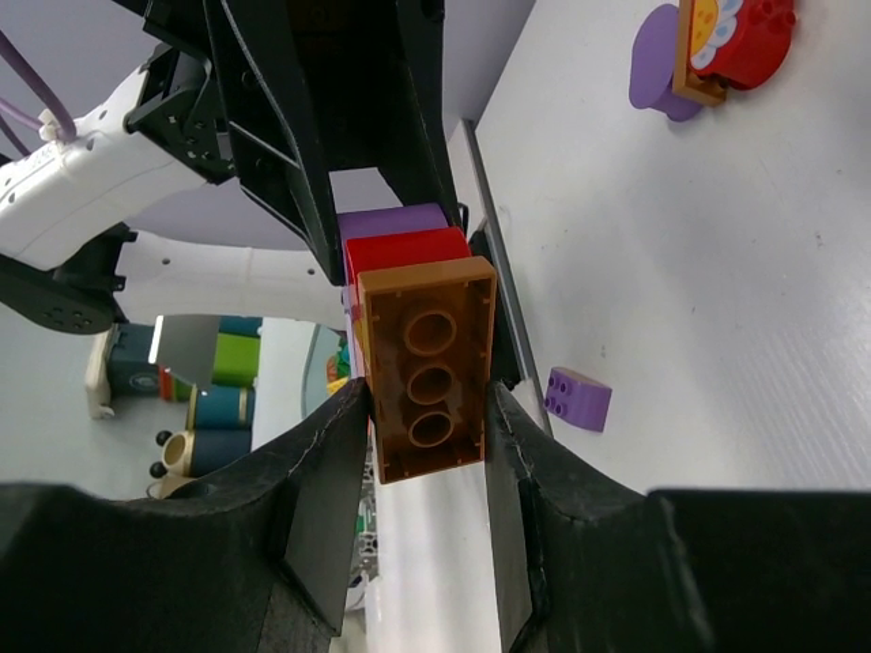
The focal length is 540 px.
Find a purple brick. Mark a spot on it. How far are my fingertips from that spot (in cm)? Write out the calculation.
Where the fingertips would meet: pixel (427, 390), depth ≈ 14.9 cm
Purple brick: pixel (579, 400), depth ≈ 37.5 cm
Ahead = object depth - fingertip depth = 37.5 - 14.9 = 22.6 cm
Right of the fingertips ≈ 9.8 cm
Down from the fingertips ≈ 3.6 cm
Total distance = sqrt(ahead^2 + right^2 + down^2) = sqrt(22.6^2 + 9.8^2 + 3.6^2) = 24.9 cm
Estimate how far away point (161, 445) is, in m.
2.37
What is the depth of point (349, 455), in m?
0.11
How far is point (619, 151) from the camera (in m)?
0.39
